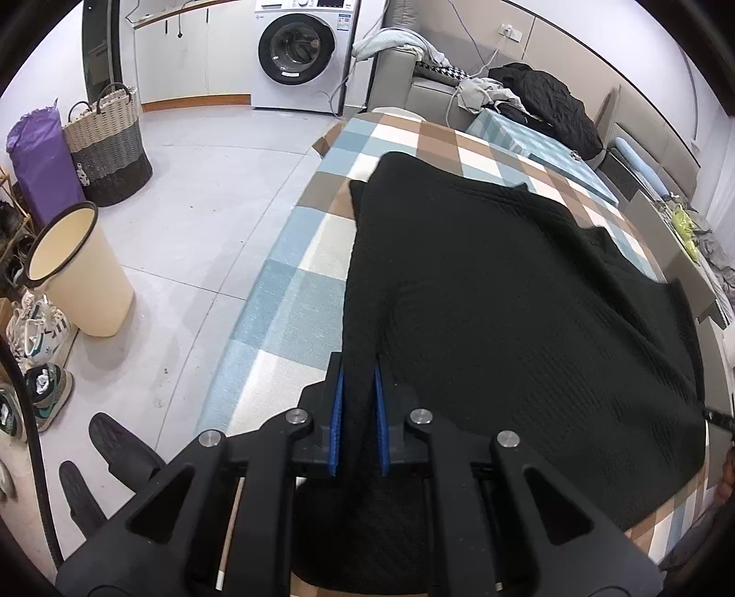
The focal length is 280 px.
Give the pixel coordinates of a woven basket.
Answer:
(108,143)

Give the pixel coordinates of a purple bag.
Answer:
(39, 161)

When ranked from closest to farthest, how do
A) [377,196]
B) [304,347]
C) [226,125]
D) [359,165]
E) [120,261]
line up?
1. [304,347]
2. [377,196]
3. [359,165]
4. [120,261]
5. [226,125]

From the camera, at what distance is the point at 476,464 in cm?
6.0

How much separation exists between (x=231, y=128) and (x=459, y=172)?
1.712m

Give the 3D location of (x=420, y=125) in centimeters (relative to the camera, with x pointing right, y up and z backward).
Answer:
(11.5, 32.0, -46.8)

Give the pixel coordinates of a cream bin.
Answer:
(78, 271)

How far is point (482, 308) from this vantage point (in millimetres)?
185

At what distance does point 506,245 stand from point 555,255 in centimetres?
7.0

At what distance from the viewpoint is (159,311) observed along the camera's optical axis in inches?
27.87

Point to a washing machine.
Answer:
[299, 51]

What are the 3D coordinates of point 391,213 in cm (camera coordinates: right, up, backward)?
(2.5, 6.3, -22.2)

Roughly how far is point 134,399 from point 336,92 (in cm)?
195.4

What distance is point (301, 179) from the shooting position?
1188mm

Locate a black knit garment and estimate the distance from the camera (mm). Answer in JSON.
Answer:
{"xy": [496, 294], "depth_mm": 196}

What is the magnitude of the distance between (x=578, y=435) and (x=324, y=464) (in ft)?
0.600

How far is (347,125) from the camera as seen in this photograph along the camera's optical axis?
409 millimetres

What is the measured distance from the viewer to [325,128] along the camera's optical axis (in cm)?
157.7

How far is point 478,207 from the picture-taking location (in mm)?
261

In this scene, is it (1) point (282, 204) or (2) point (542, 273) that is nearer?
(2) point (542, 273)

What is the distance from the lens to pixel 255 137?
141.0 cm

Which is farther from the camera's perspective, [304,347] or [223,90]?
[223,90]

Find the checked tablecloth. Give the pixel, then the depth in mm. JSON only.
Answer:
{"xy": [294, 294], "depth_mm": 199}
